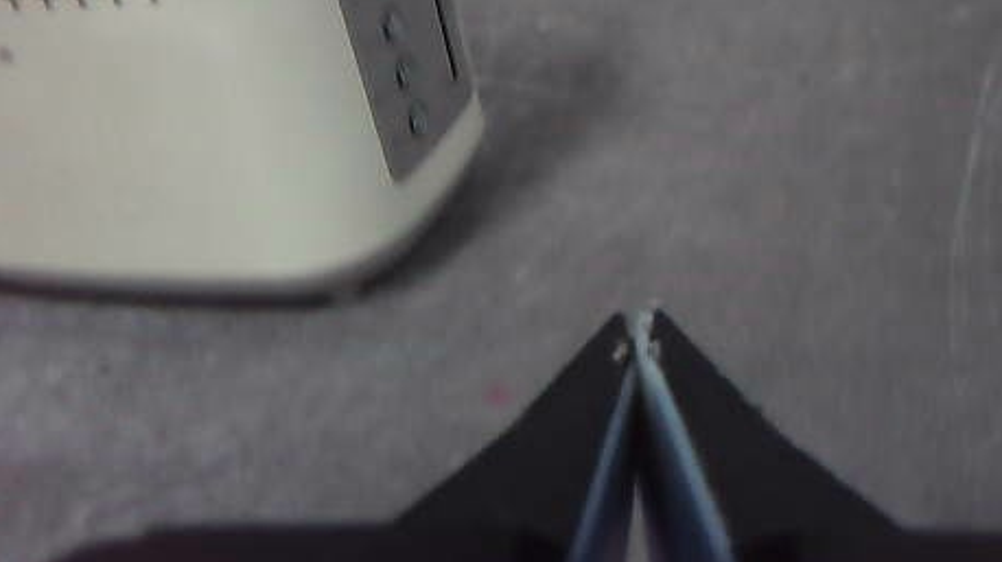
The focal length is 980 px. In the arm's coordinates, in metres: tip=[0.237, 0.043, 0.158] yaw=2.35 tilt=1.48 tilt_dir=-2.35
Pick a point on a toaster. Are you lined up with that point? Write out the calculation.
Toaster: at (162, 44)
Where the gripper would land if it went straight down: below the picture
Offset right in the picture ≈ -0.165 m
Offset up in the picture ≈ 0.216 m
Picture right, in the arm's axes = (cos(yaw), sin(yaw)) = (cos(2.35), sin(2.35)) = (-0.703, 0.711)
Picture up, in the arm's axes = (-sin(yaw), cos(yaw)) = (-0.711, -0.703)
Move = offset right × picture right + offset up × picture up = -0.165 × (-0.703, 0.711) + 0.216 × (-0.711, -0.703) = (-0.038, -0.269) m
Goal = tip + move = (0.237, 0.043) + (-0.038, -0.269) = (0.199, -0.226) m
Distance to move = √((-0.038)² + (-0.269)²) = 0.272 m
Lined up (within 0.02 m)? 0.272 ≥ 0.02, so no
